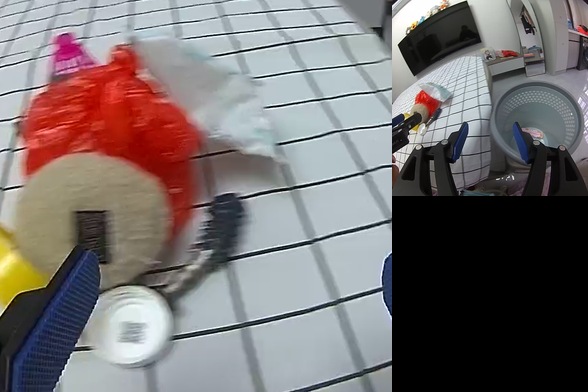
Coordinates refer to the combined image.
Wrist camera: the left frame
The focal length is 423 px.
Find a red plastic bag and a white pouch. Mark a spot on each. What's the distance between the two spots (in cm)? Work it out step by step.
Red plastic bag: pixel (111, 120), depth ≈ 20.2 cm
White pouch: pixel (221, 100), depth ≈ 22.0 cm
Difference in the image plane ≈ 5.5 cm
Depth difference = 22.0 - 20.2 = 1.8 cm
Total distance = √(difference in the image plane² + depth difference²) = √(5.5² + 1.8²) = 5.8 cm
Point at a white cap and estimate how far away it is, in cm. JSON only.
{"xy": [132, 326], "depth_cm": 18.5}
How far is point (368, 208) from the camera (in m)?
0.235
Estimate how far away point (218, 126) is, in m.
0.223
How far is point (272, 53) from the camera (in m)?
0.359
